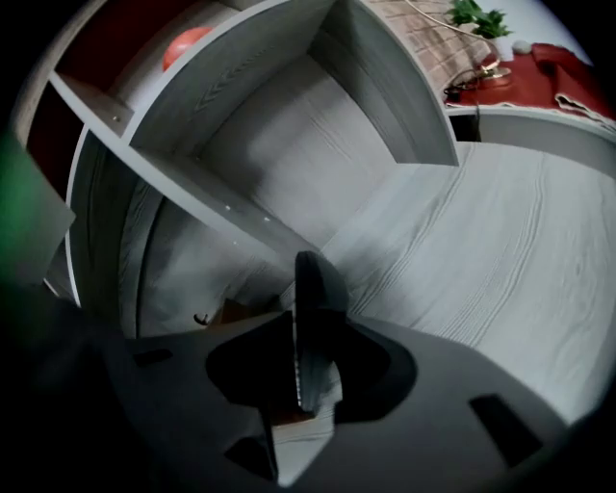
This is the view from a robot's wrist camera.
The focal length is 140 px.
The surface at column 272, row 273 has a depth from the camera of 27.8 cm.
By my estimate, the surface at column 410, row 276 is 13.4 cm from the camera.
The vector from the surface at column 188, row 266 to the surface at column 272, row 273 has a length of 16.8 cm.
In this image, the depth of the surface at column 188, row 266 is roughly 22.6 cm.
Along the camera's viewing axis, the surface at column 425, row 296 is 11.3 cm out.
The surface at column 194, row 278 is at a depth of 24.0 cm.
From where the picture was taken, the surface at column 373, row 136 is about 21.5 cm away.
From the surface at column 425, row 296 to the surface at column 410, row 276 it is 2.7 cm.
